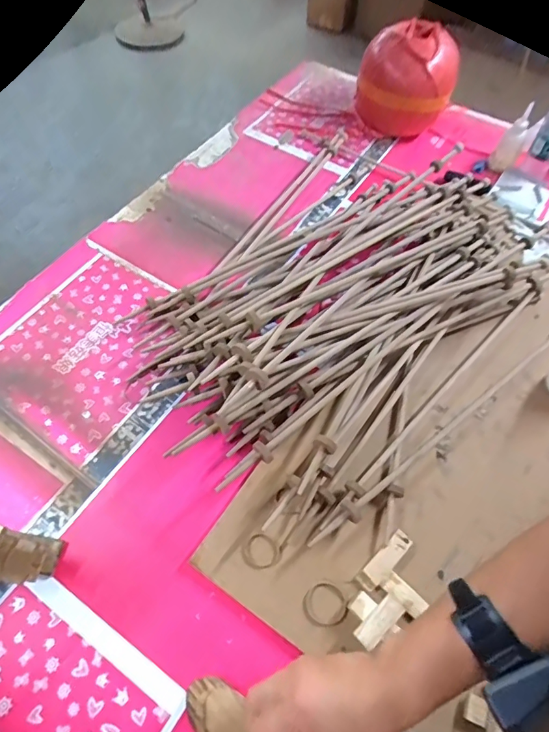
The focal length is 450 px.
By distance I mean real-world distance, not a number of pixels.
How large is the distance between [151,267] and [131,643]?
62.8 centimetres

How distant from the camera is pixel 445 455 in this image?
2.331ft

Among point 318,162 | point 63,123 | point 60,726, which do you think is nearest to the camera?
point 60,726

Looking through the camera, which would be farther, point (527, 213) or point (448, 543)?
point (527, 213)

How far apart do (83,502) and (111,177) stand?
1536 mm

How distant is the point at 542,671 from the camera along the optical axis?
1.127 feet

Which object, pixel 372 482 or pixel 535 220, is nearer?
pixel 372 482

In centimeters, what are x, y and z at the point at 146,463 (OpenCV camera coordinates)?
(-19.4, 14.7, 68.9)

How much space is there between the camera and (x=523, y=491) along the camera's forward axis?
687 mm

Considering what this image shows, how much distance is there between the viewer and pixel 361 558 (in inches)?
25.01

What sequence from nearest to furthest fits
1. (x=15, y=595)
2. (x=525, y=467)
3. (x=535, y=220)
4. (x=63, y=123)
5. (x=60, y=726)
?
(x=60, y=726) → (x=15, y=595) → (x=525, y=467) → (x=535, y=220) → (x=63, y=123)

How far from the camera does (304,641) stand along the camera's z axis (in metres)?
0.584

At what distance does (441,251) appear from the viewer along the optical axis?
797 millimetres

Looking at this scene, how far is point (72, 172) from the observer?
177.8cm

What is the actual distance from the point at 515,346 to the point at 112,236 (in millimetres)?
788

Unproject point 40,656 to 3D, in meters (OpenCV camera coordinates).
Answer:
(-0.296, 0.367, 0.574)

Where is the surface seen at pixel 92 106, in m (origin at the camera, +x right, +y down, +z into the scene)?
(-0.759, -1.081, 1.890)

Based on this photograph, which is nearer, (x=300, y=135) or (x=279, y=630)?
(x=279, y=630)

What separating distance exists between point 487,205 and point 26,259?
57.62 inches

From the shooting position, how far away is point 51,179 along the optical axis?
5.706 feet

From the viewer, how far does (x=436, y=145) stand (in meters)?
1.108

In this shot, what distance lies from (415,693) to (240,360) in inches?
17.07

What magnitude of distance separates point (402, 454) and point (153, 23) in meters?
2.340
